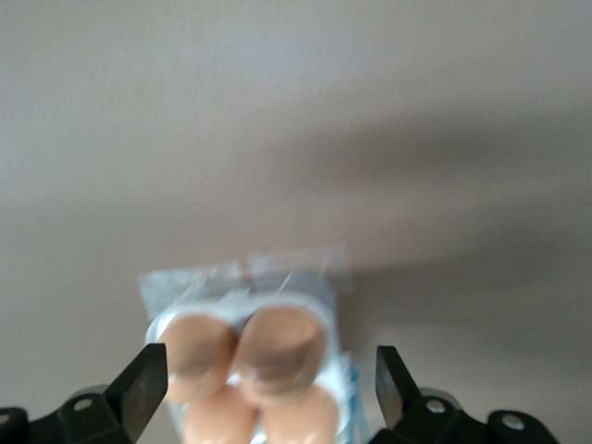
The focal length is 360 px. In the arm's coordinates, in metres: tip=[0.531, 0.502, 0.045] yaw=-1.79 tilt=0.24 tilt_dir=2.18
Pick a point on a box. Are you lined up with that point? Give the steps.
Box: at (251, 306)
Going straight down, the gripper lands at: (274, 353)
Gap right in the image ≈ -0.015 m
Gap up in the image ≈ 0.015 m
Image right, in the arm's axes = (cos(yaw), sin(yaw)) = (cos(-1.79), sin(-1.79)) = (-0.217, -0.976)
Image up, in the arm's axes = (-sin(yaw), cos(yaw)) = (0.976, -0.217)
Move = gap right * image right + gap up * image up = -0.015 * (-0.217, -0.976) + 0.015 * (0.976, -0.217) = (0.018, 0.011) m
Goal = tip + move = (0.531, 0.502) + (0.018, 0.011) = (0.549, 0.513) m
Distance to move = sqrt(0.018^2 + 0.011^2) = 0.021 m
Lined up (within 0.02 m)? 0.021 >= 0.02, so no
